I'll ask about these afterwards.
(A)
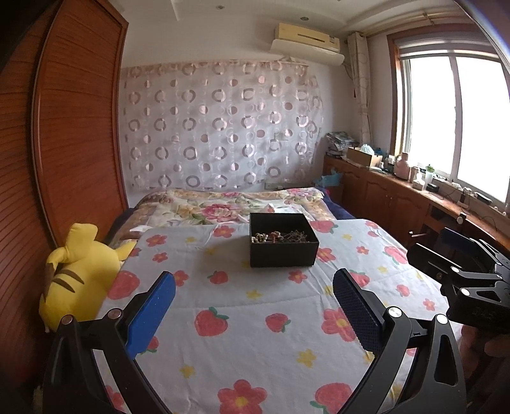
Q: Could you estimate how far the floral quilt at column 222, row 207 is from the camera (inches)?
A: 51.1 inches
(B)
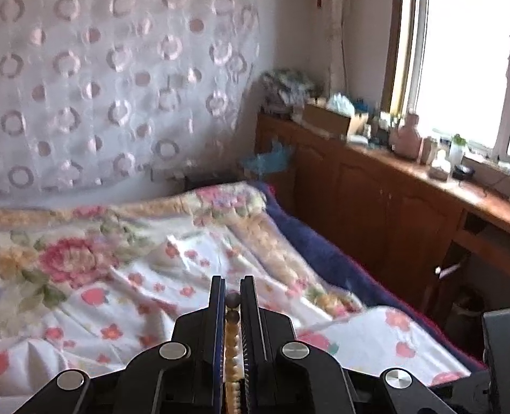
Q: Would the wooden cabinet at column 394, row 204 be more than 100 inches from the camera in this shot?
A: No
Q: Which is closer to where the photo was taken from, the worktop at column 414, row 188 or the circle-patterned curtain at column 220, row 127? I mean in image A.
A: The worktop
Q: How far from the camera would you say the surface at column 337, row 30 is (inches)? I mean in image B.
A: 74.1 inches
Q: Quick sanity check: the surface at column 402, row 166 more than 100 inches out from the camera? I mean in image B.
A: No
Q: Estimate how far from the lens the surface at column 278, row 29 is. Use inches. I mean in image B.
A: 80.7 inches
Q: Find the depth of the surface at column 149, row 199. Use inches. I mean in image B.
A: 82.4 inches
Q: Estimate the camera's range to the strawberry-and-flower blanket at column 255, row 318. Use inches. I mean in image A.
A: 10.3 inches
